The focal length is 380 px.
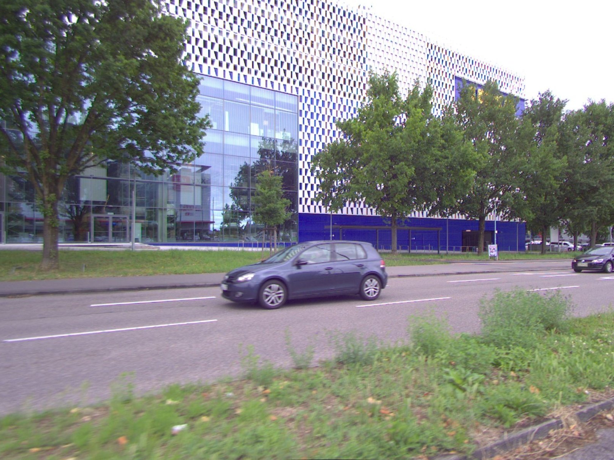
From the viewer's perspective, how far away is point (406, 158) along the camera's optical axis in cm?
2918

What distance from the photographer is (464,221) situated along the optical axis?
53.8 meters

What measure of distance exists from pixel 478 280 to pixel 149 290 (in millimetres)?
11041

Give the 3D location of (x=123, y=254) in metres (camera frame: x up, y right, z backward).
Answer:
(-1.25, -9.62, -20.65)

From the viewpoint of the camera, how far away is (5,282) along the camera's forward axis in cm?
1295

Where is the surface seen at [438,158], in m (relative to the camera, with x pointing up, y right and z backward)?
(5.97, 11.46, -32.12)

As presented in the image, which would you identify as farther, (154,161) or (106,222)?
(106,222)

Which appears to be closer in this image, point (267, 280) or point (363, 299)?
point (267, 280)

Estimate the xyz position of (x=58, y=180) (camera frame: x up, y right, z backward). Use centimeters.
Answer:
(203, -1063, -1706)

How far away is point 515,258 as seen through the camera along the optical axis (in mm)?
27670

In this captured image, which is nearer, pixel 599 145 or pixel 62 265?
pixel 62 265

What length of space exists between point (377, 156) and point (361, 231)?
19537 millimetres

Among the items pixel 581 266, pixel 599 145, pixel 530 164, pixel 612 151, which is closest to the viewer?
pixel 581 266

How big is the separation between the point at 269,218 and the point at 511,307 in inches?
682

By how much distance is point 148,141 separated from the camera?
52.5 feet

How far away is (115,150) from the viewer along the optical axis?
54.8 feet

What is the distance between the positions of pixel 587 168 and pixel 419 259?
2757 centimetres

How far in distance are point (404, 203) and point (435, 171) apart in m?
4.02

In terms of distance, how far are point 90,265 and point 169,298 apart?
33.8 ft

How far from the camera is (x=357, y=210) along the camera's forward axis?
44.3 meters

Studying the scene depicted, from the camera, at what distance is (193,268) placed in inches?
665

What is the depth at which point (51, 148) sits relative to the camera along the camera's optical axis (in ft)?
55.0

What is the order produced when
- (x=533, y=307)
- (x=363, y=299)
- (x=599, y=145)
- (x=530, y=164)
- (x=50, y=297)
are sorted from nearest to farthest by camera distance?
(x=533, y=307), (x=363, y=299), (x=50, y=297), (x=530, y=164), (x=599, y=145)
